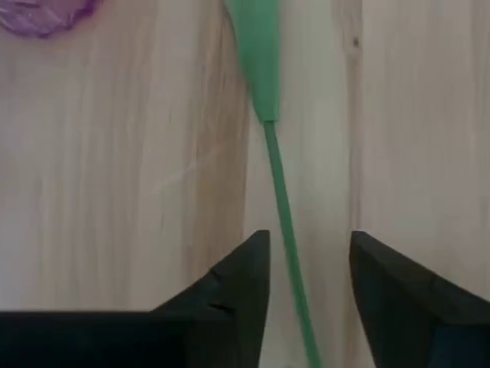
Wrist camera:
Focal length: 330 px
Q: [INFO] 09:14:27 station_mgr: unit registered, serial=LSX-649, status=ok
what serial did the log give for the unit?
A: LSX-649
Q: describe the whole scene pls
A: The view looks down at a light wooden surface with visible grain. A slender green item runs from the top edge to the bottom, and part of a shiny purple object shows in the top left corner. Two dark gripper fingers reach in from the bottom, one on each side of the green item's lower end.
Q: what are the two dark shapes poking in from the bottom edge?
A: They're the gripper's fingers.
Q: How far forward must the end effector still travel before its fingertips come level with the thin green stem seen at (279, 184)? No need to be exact.
A: About 1 in
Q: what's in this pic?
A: A long, thin green object that widens toward the top lies on a pale wood surface, with dark gripper fingers at the bottom and part of something purple at the top left.
